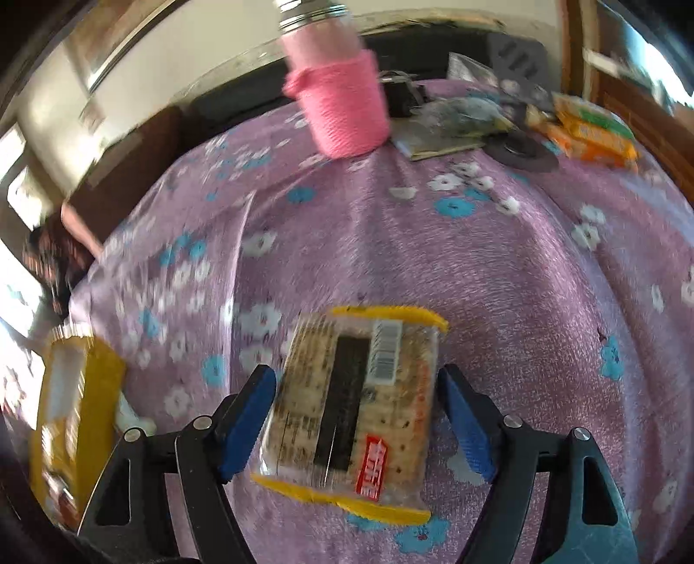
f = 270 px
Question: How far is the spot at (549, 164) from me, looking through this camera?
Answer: approximately 6.6 in

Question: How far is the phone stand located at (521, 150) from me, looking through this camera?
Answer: approximately 7.2 in

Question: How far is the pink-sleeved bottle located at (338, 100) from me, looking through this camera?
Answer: approximately 7.2 in

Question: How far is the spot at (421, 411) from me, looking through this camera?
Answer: approximately 3.7 in

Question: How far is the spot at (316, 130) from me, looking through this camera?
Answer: approximately 8.9 in

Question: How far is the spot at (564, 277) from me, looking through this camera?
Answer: approximately 4.4 in

